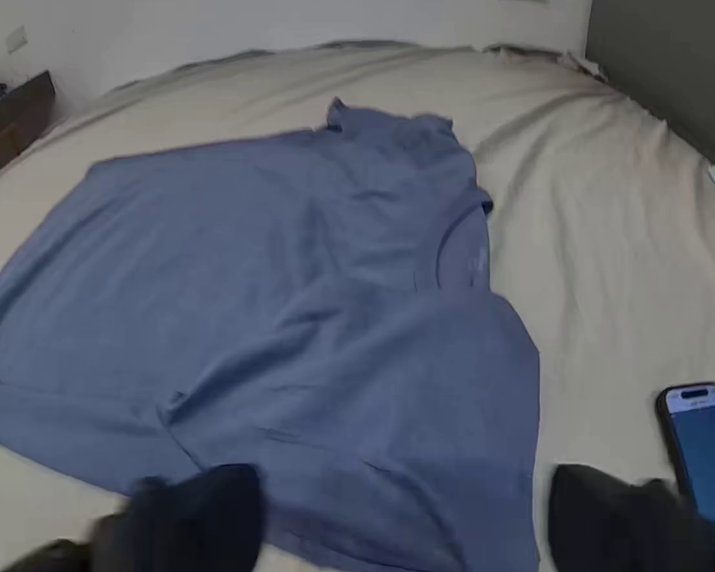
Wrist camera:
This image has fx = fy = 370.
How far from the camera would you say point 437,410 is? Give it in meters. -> 0.203 m.
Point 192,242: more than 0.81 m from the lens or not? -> No.
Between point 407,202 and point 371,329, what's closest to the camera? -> Point 371,329.
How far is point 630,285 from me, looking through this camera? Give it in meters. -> 0.266 m.
